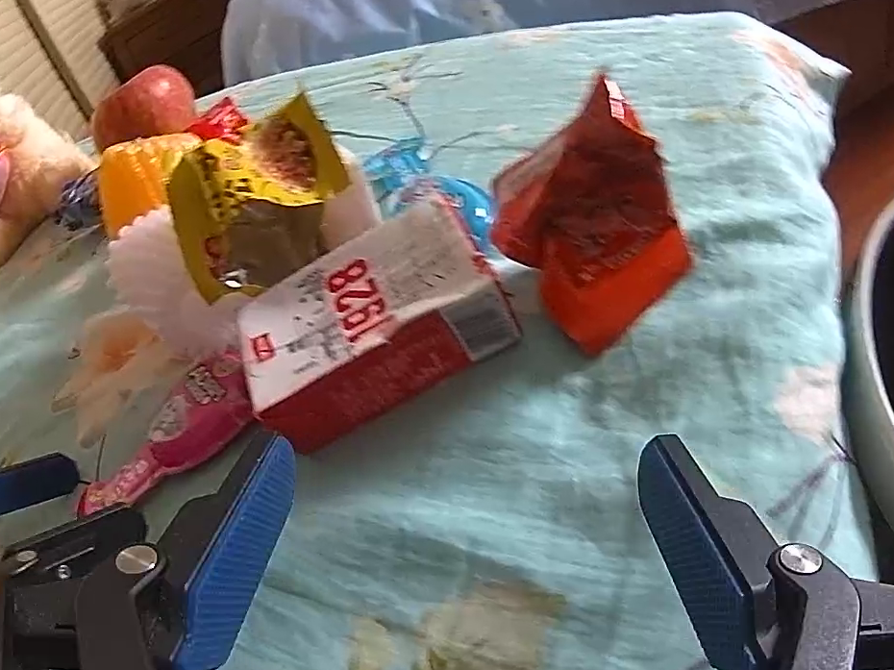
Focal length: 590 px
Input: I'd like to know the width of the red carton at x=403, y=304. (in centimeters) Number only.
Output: 5.4
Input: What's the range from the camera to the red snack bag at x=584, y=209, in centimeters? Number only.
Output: 18.7
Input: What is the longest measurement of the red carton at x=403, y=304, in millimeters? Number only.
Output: 81
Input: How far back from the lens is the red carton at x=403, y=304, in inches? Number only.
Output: 7.0
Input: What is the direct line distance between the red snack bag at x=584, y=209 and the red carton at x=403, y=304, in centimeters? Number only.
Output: 6.5
